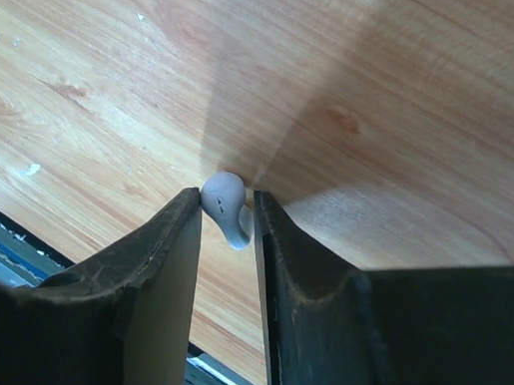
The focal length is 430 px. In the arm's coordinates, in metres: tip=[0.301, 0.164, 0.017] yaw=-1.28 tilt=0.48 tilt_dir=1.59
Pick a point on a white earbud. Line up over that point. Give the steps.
White earbud: pixel (224, 190)
Where the gripper would land: (230, 198)
Offset right in the picture: about 0.000 m
Offset up in the picture: about 0.006 m
Picture right, in the arm's axes = (cos(yaw), sin(yaw)) = (cos(-1.28), sin(-1.28)) = (0.287, -0.958)
Picture up, in the arm's axes = (-sin(yaw), cos(yaw)) = (0.958, 0.287)
Move = offset right * picture right + offset up * picture up = 0.000 * (0.287, -0.958) + 0.006 * (0.958, 0.287) = (0.006, 0.002) m
New position = tip + move = (0.301, 0.164) + (0.006, 0.002) = (0.307, 0.166) m
Length of the move = sqrt(0.006^2 + 0.002^2) = 0.006 m
Lined up before moving (within 0.02 m)? 0.006 < 0.02, so yes
